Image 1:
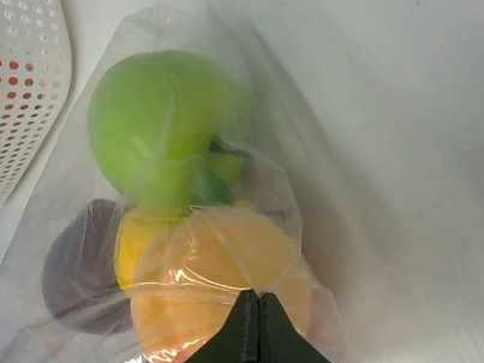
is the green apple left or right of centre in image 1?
Left

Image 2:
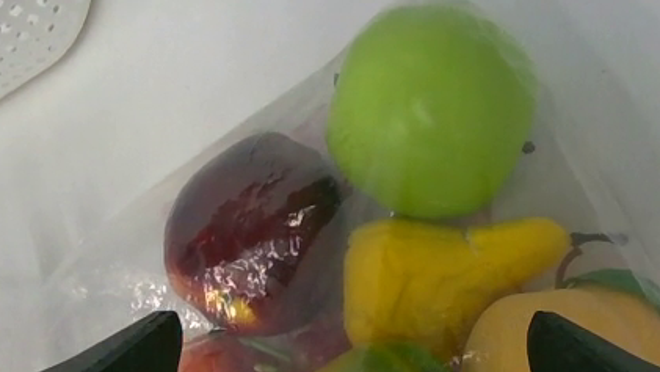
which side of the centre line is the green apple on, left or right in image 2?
Right

